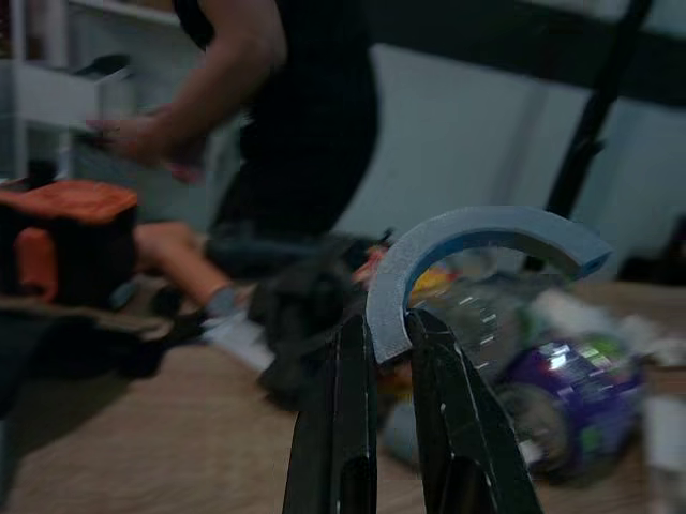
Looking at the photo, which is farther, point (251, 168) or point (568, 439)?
point (251, 168)

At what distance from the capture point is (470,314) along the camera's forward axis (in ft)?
0.79

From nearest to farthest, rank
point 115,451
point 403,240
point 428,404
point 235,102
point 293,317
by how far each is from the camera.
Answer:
point 428,404, point 403,240, point 115,451, point 293,317, point 235,102

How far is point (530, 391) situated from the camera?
24.6 centimetres

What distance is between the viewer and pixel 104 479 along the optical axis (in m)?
0.20

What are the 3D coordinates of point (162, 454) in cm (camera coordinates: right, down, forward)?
(-9.5, 10.1, 22.0)

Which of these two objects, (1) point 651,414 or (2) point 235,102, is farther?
(2) point 235,102

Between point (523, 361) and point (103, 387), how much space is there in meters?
0.25

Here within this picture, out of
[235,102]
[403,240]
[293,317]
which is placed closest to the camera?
[403,240]

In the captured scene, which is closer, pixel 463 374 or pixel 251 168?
pixel 463 374

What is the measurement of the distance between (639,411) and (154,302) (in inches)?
13.61

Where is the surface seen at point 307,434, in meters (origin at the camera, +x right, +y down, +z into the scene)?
(-0.007, 0.030, 0.072)

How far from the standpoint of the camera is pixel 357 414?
72 mm

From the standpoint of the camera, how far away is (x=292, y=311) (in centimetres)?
28.3

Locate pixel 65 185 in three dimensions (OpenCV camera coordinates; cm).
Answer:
(-20.0, -5.0, 30.5)

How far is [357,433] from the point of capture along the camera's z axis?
0.07 metres

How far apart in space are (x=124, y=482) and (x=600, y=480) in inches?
10.14

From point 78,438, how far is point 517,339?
9.39 inches

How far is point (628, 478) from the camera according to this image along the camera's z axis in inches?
10.16

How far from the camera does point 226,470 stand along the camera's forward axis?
21.7cm

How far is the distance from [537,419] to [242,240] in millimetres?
265

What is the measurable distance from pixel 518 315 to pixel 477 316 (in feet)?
0.10

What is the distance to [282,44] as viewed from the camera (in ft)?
2.04
